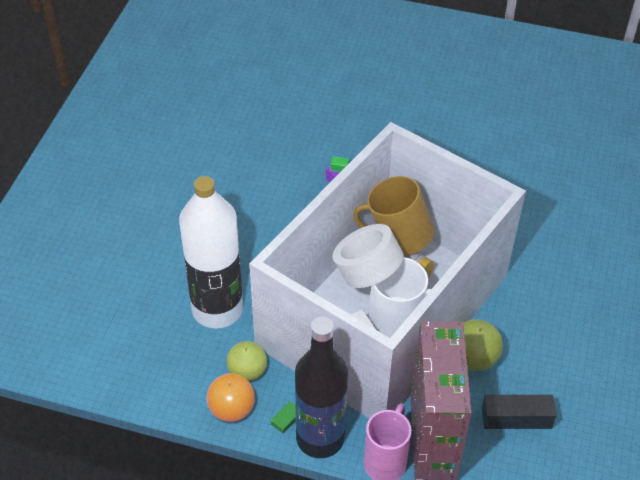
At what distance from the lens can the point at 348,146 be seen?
2.115 metres

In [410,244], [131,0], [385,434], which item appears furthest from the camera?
[131,0]

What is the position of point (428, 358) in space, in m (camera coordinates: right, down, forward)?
(0.154, 0.168, 1.557)

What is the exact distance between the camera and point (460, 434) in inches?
60.92

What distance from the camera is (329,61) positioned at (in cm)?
227.2

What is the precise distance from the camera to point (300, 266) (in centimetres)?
178.2

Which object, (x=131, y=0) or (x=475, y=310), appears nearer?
(x=475, y=310)

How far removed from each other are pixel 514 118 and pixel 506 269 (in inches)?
15.89

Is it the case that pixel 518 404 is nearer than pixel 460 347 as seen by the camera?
No

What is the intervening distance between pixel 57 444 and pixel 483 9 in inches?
78.17

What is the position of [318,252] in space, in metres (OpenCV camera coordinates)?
(-0.002, 0.021, 1.817)

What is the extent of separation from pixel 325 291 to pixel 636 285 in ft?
1.777

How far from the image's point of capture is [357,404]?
5.662ft

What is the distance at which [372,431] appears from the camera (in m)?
1.647

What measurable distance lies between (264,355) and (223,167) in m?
0.466

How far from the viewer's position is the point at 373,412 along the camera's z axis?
171.0 centimetres

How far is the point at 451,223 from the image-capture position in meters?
1.897
